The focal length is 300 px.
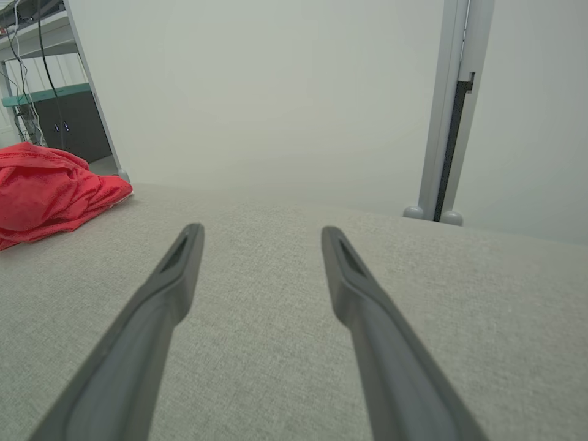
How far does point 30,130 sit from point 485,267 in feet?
8.02

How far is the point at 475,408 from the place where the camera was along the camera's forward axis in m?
0.17

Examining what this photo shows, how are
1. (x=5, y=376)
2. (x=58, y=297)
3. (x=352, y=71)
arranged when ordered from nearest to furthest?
(x=5, y=376), (x=58, y=297), (x=352, y=71)

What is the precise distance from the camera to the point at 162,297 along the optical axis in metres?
0.07

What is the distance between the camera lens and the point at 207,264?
0.30 metres

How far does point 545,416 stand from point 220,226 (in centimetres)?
32.5

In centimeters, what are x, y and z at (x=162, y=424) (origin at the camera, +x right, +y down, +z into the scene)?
(-7.8, 12.2, 17.0)

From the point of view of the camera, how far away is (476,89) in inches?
20.34

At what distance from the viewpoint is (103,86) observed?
0.88 m

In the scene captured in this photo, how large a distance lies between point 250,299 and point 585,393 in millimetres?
222

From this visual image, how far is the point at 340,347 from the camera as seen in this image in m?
0.21

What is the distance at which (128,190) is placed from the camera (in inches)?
17.56

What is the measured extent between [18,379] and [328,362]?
0.23 meters

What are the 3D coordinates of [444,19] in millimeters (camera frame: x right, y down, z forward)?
(242, -324, 489)

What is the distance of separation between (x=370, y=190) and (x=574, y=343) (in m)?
0.49

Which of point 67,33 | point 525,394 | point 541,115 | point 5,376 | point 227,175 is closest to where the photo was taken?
point 525,394

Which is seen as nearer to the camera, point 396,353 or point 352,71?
point 396,353

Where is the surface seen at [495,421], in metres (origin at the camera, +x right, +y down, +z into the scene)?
(0.109, 0.109, 0.168)

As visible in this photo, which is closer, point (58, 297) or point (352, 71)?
point (58, 297)

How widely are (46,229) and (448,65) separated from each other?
0.67 metres

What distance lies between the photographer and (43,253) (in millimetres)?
342

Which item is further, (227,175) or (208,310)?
(227,175)

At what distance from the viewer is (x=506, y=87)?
499 mm
